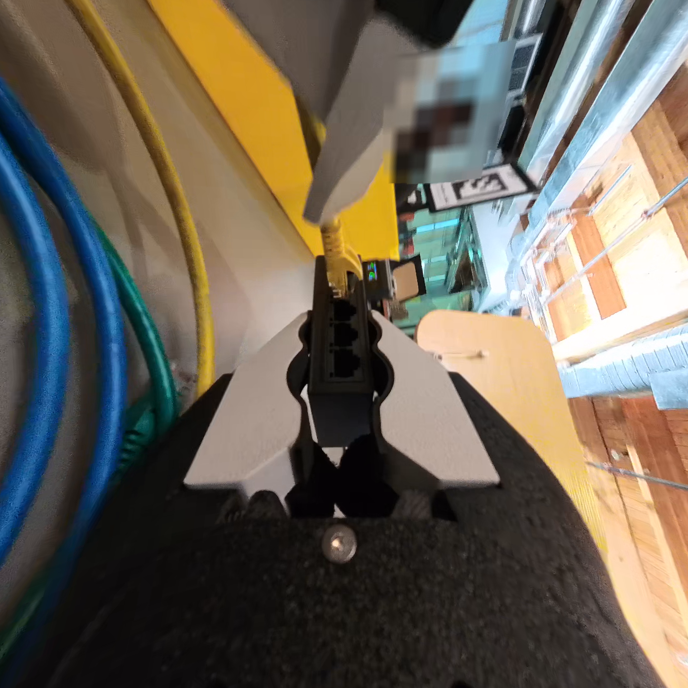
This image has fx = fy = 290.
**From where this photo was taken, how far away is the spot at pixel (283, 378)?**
approximately 9.1 cm

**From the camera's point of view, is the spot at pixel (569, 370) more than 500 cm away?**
no

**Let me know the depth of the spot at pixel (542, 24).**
approximately 370.0 cm

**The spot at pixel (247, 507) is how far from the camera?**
approximately 6.5 cm

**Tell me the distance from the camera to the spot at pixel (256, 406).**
approximately 8.2 cm

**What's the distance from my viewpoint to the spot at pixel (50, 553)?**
approximately 7.3 cm

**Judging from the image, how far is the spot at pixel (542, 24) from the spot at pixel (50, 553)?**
approximately 609.6 cm

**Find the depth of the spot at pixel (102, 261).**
approximately 7.8 cm

